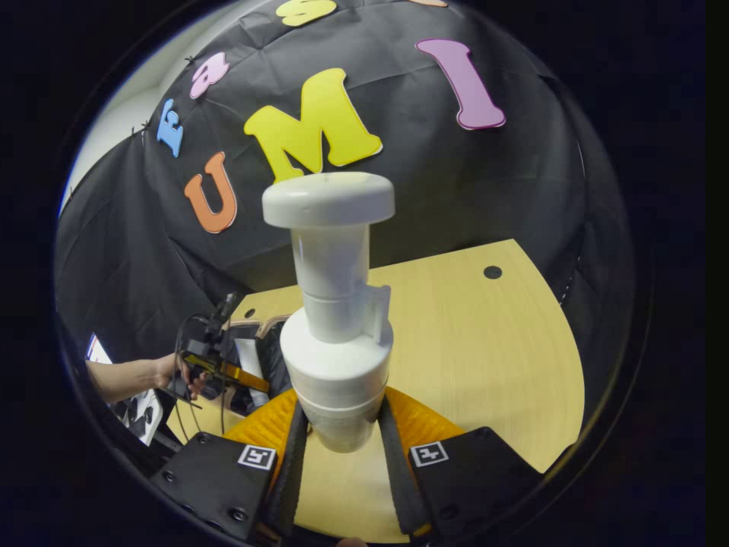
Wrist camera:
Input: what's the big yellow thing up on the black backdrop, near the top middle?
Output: it's a yellow cutout of the letter m.
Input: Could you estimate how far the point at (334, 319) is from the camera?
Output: Around 76 mm
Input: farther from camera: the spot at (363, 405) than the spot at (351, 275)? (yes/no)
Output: Yes
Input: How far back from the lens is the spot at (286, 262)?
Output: Around 892 mm
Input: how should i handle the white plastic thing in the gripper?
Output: keep a steady, gentle grip on its sides so it doesn't slip or get squashed.
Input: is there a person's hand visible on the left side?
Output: yes, a hand is reaching in from the left and holding a dark device.
